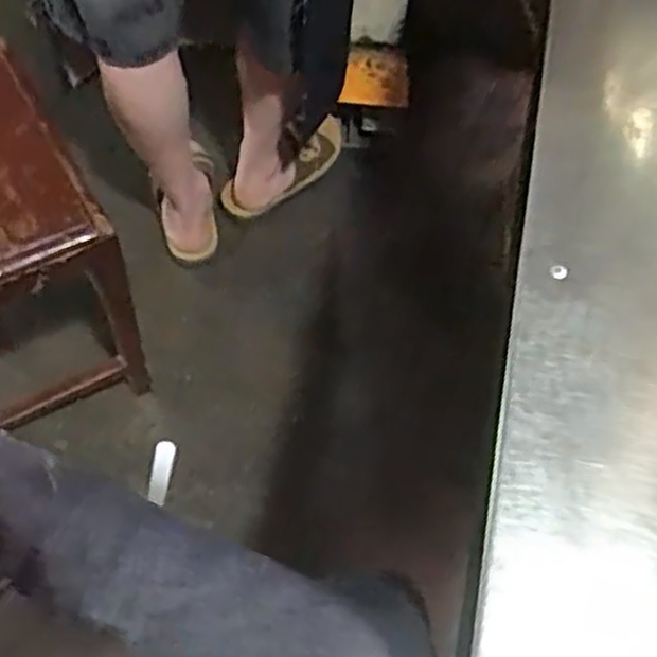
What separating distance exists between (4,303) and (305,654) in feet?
2.94

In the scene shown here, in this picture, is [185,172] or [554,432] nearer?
[554,432]

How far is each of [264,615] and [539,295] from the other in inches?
9.73

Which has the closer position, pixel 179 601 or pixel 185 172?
pixel 179 601

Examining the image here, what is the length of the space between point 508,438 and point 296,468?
0.82 metres

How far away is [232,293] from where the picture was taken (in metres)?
1.41

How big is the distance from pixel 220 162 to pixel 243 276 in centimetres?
19.2

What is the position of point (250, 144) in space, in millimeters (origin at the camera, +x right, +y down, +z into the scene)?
(-125, -294, 1340)

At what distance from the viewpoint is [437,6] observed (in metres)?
1.60

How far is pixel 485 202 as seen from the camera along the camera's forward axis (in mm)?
1483

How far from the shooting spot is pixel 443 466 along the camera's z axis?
1260mm

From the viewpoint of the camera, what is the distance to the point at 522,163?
139.6cm

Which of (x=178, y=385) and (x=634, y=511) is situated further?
(x=178, y=385)

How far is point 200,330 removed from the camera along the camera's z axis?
1.37 metres

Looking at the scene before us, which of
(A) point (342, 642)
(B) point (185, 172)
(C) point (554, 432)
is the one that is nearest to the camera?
(A) point (342, 642)

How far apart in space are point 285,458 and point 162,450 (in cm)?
76.8

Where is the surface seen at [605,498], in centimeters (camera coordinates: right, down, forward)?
(14.4, 8.9, 45.2)

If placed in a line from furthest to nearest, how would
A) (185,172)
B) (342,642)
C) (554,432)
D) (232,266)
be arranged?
(232,266), (185,172), (554,432), (342,642)

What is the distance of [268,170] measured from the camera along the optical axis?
4.499 ft

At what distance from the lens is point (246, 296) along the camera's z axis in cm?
141.3

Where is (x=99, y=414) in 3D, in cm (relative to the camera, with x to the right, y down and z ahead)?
(-33.8, 12.7, 122.2)

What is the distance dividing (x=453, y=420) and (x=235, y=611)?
913mm

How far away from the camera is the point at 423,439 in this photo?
4.231 ft
